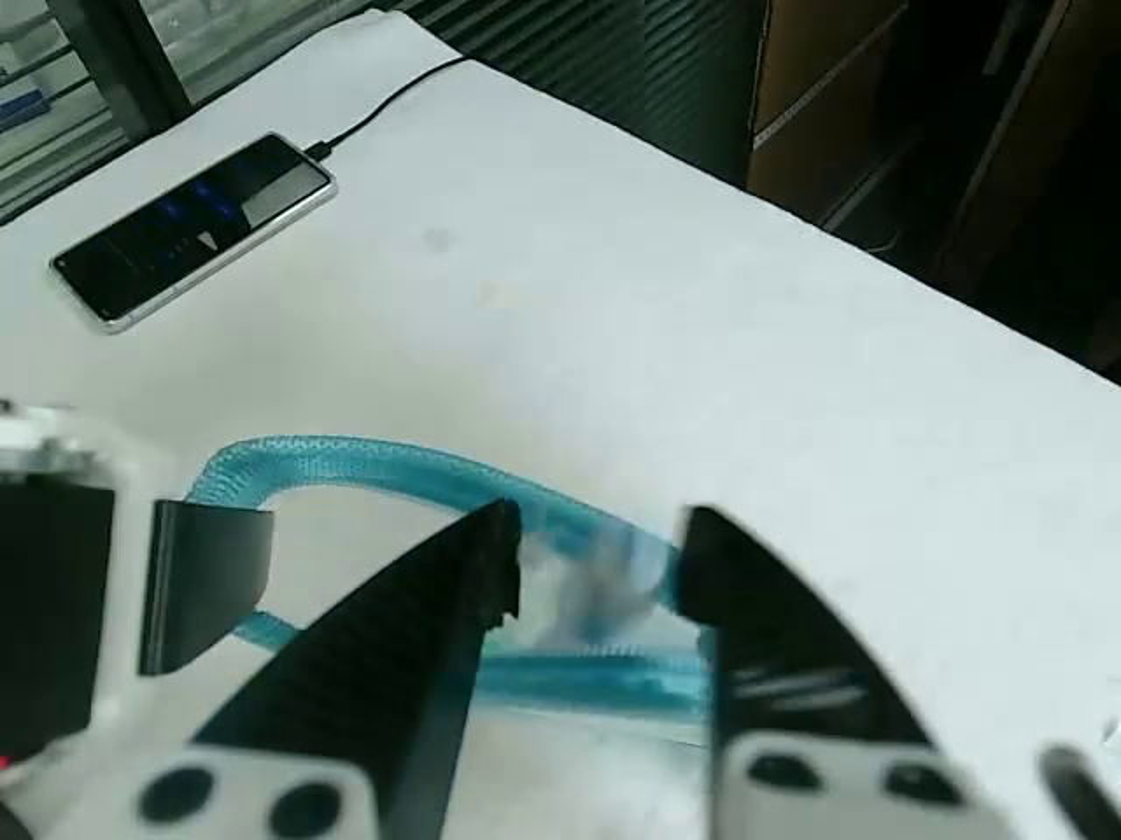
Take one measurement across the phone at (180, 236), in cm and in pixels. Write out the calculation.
Real span ≈ 15.8 cm
Opposite edges: (78, 295), (312, 161)
Span in pixels = √((312 - 78)² + (295 - 161)²) = 270 px
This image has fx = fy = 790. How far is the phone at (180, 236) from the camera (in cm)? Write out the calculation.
Depth = focal length · real span / span in pixels = 790 · 15.8 / 270 = 46.2 cm
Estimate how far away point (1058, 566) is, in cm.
34.2
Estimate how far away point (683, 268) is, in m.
0.446
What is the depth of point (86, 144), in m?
0.539
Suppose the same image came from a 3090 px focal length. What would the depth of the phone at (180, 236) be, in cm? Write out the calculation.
Depth = focal length · real span / span in pixels = 3090 · 15.8 / 270 = 180.8 cm
